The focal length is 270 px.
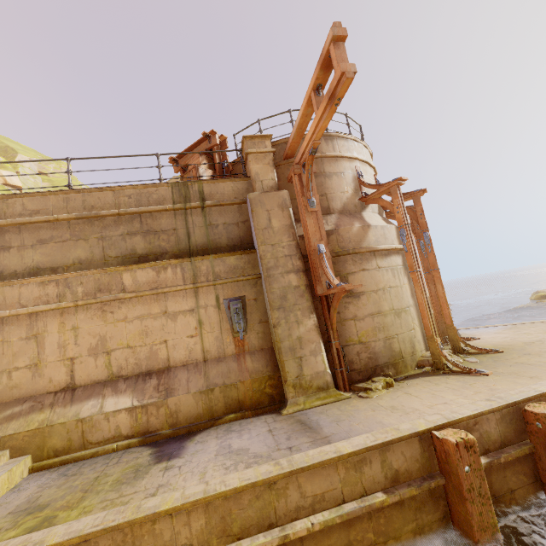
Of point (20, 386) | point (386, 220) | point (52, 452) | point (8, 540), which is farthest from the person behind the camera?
point (386, 220)

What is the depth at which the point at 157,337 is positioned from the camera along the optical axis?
20.7 feet

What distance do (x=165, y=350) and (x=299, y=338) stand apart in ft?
10.3

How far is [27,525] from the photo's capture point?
356 centimetres

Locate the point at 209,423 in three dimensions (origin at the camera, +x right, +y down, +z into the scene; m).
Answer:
(-1.34, 3.17, 5.74)

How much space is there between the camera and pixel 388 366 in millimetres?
6879

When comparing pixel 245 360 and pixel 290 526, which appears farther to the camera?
pixel 245 360

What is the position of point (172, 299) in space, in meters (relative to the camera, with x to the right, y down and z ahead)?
(-2.39, 0.64, 6.52)

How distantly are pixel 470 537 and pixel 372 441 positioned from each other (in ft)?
5.41

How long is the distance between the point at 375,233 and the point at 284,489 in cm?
619

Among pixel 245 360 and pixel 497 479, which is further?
pixel 245 360

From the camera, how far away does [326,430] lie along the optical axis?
4.69 meters

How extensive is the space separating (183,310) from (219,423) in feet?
8.59

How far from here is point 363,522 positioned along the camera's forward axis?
3814 millimetres

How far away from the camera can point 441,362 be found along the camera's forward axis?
6.65 metres

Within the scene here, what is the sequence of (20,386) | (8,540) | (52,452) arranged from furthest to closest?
(20,386) > (52,452) > (8,540)

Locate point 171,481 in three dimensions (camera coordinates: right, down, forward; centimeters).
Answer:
(-148, 304, 397)

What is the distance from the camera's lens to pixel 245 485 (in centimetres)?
358

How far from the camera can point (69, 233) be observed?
6531 mm

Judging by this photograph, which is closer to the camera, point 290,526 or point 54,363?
point 290,526

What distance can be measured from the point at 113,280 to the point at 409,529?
7096mm

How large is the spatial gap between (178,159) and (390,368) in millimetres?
9322

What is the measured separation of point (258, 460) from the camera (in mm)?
4125
